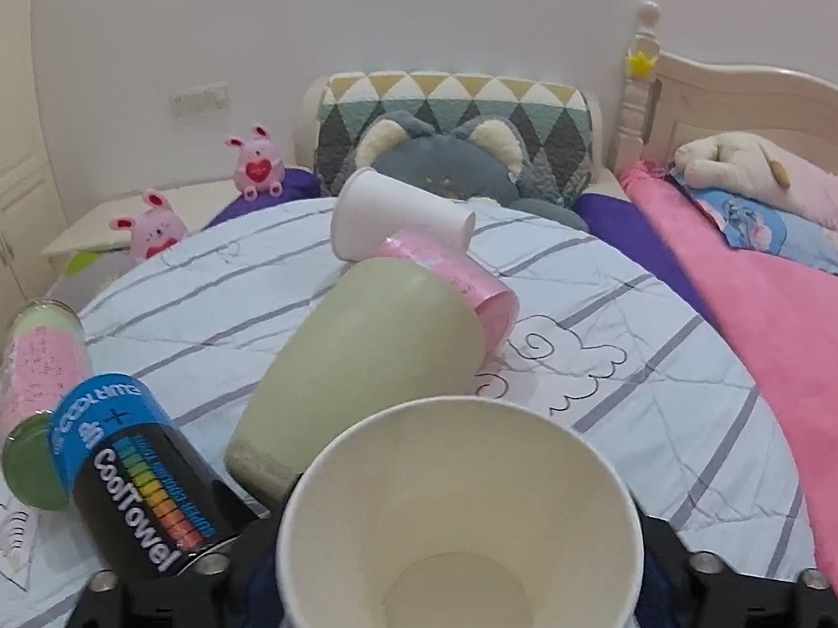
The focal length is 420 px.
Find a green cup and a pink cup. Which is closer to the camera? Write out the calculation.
Green cup: at (391, 336), depth: about 14.6 cm
Pink cup: at (492, 300), depth: about 19.4 cm
Depths: 14.6 < 19.4
Answer: green cup
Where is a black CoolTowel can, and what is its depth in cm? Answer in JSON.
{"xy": [154, 507], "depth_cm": 9.6}
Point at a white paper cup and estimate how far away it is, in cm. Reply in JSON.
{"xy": [458, 550], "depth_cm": 12.7}
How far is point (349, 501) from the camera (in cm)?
9.5
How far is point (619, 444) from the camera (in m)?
0.19
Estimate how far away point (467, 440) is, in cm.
10.5
